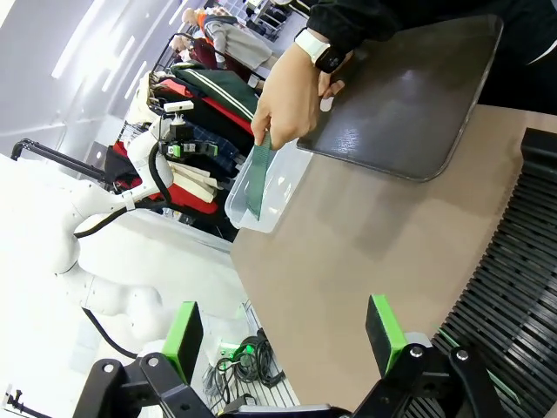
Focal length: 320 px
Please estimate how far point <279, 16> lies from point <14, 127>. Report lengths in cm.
The vector from point <279, 16> to point <14, 127> has a length of 579.8 cm.
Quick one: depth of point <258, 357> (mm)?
The z-distance from the camera to point <258, 357> is 886 mm.
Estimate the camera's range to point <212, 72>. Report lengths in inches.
Looking through the camera, point <212, 72> is about 68.0 in away.
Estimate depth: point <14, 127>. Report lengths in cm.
The camera sees point <14, 127> at a depth of 202.3 cm.
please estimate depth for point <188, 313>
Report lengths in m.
Point <188, 313> has a depth from the camera of 0.139 m.
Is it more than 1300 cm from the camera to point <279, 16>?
no
